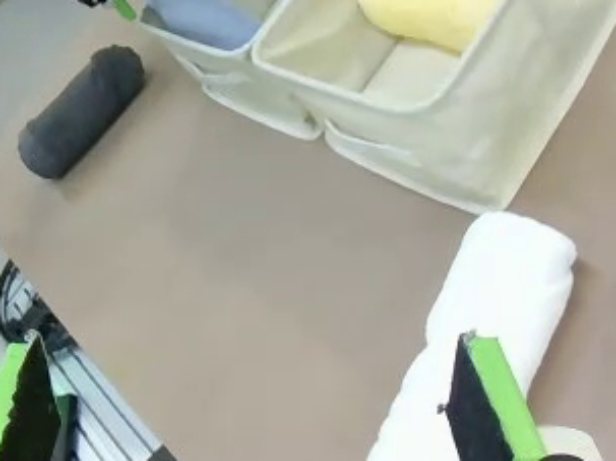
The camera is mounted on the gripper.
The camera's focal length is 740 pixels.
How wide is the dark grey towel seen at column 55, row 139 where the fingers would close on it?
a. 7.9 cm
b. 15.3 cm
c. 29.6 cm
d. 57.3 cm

a. 7.9 cm

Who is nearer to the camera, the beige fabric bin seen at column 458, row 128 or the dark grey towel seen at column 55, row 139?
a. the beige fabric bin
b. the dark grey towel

a. the beige fabric bin

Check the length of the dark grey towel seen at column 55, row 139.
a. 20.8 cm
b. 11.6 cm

a. 20.8 cm

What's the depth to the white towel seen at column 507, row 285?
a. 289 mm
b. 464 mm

b. 464 mm

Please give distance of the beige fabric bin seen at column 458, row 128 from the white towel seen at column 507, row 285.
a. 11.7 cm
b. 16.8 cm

a. 11.7 cm

